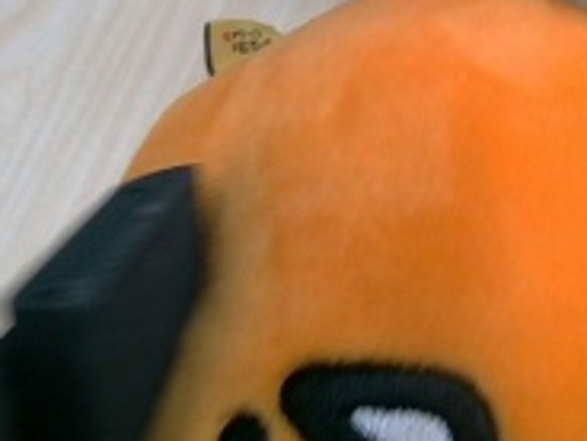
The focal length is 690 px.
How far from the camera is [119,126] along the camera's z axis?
20.7 cm

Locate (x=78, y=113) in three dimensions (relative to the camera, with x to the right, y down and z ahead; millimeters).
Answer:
(-62, -32, 210)

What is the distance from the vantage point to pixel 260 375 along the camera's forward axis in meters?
0.077

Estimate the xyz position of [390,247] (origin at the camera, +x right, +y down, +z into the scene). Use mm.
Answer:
(11, 3, 77)

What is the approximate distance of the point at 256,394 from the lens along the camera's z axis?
77 mm

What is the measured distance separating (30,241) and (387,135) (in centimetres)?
13.2

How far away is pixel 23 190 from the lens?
0.643ft

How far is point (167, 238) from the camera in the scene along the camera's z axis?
7.7cm

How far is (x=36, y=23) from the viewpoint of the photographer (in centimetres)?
23.0

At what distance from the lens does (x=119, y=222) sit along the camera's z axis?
0.077m

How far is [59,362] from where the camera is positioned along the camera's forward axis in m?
0.065

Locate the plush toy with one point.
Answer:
[460,177]
